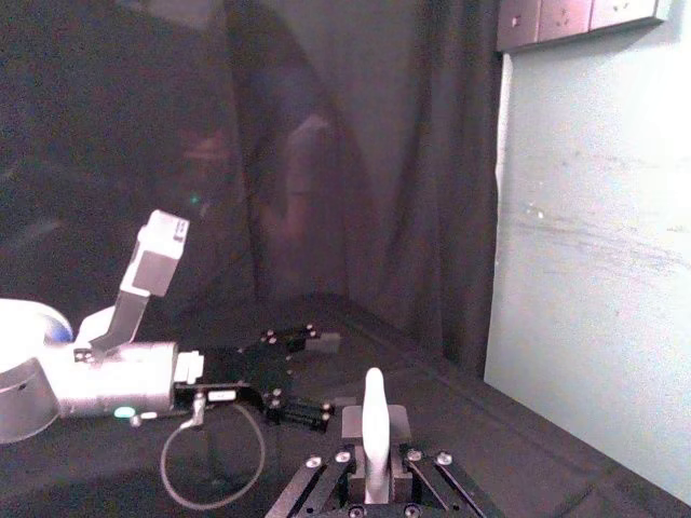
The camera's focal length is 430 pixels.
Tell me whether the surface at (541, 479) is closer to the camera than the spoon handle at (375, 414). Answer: No.
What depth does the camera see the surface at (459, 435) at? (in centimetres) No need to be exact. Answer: The surface at (459, 435) sits about 47 centimetres away.
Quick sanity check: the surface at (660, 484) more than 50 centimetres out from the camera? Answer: Yes.
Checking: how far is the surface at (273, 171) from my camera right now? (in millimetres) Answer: It's roughly 791 millimetres from the lens.
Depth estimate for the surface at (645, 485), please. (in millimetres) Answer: Depth: 398 millimetres.
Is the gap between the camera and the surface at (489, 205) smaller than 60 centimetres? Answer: No.
